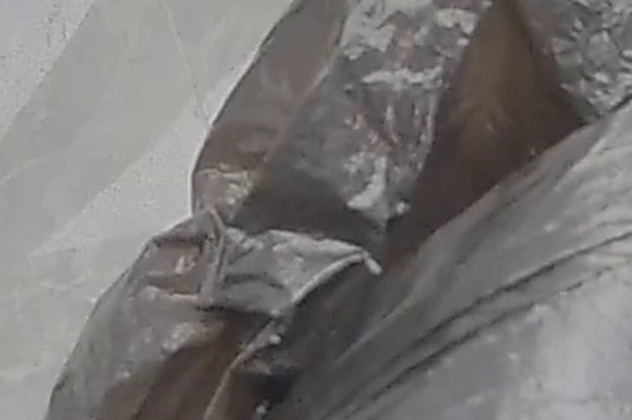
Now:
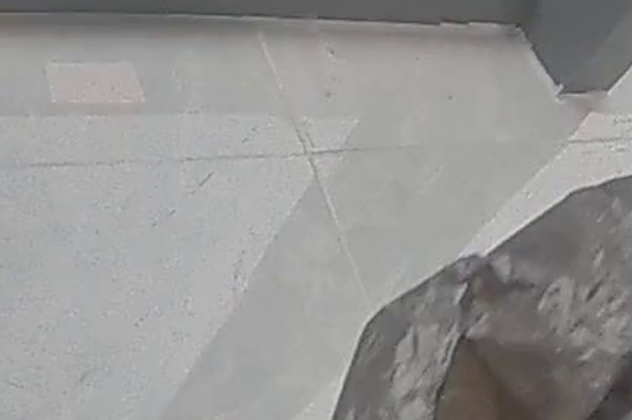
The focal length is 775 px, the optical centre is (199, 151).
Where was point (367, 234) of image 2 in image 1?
out of view
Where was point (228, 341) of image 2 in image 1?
[41, 85]
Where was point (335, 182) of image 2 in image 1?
out of view
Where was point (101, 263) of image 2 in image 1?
out of view
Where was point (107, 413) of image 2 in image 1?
out of view
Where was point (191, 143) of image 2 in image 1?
out of view
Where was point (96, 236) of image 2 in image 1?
out of view
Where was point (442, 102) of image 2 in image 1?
out of view
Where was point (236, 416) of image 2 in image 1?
[47, 161]
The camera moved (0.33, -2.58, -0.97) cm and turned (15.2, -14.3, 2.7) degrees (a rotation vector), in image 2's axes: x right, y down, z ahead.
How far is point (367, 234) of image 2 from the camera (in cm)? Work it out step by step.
Same point in image 1: out of view, so can't triangulate
Depth ≈ 43.0 cm
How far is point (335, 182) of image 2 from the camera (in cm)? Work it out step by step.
Same point in image 1: out of view, so can't triangulate
Depth ≈ 44.6 cm
